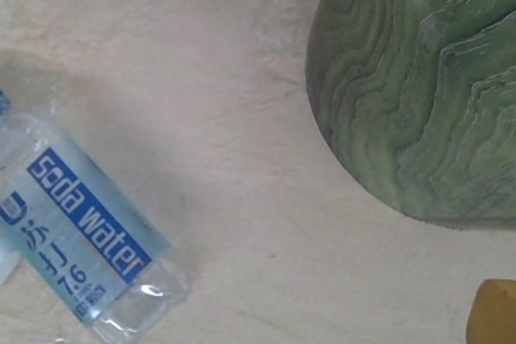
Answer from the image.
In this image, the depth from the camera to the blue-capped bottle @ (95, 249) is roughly 25.2 cm.
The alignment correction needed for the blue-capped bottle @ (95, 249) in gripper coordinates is 4.8 cm to the left and 9.9 cm down.
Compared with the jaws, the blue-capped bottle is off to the left.
